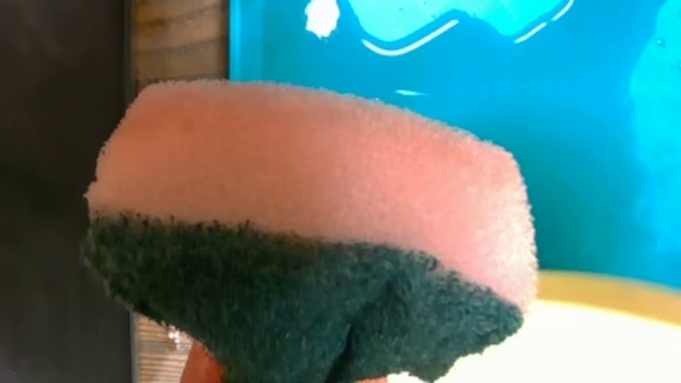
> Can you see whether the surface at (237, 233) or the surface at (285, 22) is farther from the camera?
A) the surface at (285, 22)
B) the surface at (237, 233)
A
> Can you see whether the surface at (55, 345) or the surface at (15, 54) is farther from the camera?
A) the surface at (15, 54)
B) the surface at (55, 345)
B
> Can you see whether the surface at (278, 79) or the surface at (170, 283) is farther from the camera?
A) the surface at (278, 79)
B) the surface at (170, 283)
A
